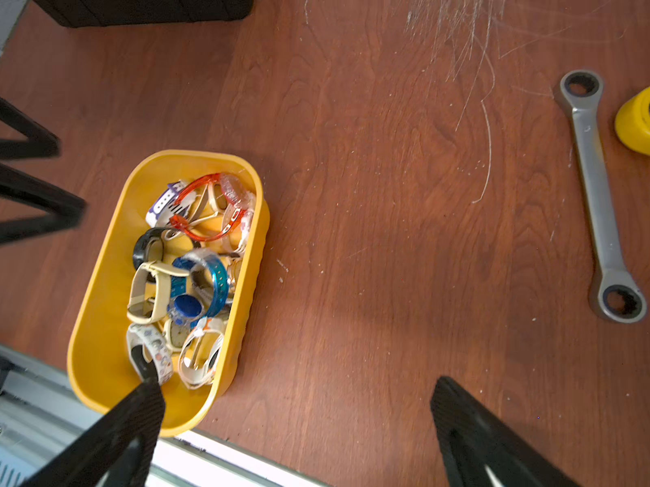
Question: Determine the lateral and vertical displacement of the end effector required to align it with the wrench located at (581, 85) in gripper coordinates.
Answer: 0.301 metres right; 0.095 metres up

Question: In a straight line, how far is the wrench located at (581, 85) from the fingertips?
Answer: 0.417 metres

